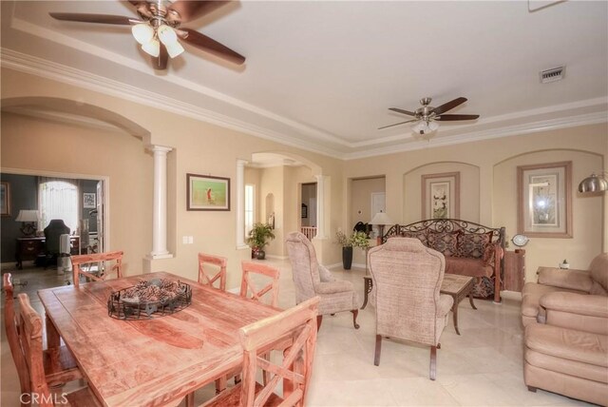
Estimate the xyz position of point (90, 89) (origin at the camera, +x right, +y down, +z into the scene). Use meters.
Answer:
(-2.44, -1.30, 3.17)

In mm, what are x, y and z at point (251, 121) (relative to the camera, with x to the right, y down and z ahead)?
(-892, -1390, 4691)

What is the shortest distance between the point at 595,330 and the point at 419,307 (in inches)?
54.2

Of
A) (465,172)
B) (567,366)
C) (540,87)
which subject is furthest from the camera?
(465,172)

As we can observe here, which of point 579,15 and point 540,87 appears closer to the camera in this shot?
point 579,15

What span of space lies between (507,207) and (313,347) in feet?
18.3

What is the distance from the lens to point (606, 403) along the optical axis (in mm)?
1936

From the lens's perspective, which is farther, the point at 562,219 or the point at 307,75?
the point at 562,219

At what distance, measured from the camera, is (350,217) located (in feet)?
24.6

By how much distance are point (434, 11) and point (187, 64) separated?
97.3 inches

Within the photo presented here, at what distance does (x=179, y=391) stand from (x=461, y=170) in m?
6.23

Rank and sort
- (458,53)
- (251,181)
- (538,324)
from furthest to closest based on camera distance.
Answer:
(251,181) > (458,53) > (538,324)

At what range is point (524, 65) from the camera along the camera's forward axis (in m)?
3.10

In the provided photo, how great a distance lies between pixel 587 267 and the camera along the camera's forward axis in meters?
4.60

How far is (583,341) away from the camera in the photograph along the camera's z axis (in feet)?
6.88

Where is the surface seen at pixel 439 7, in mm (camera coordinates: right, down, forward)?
(1080, -1565, 2213)

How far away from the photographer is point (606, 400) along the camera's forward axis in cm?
193

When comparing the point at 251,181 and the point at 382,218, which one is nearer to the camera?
the point at 382,218

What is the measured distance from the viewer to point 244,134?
4895 mm

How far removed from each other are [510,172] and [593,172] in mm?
1096

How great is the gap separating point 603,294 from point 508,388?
5.74 feet

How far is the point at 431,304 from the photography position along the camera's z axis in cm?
237

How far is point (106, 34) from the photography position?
2.54 meters
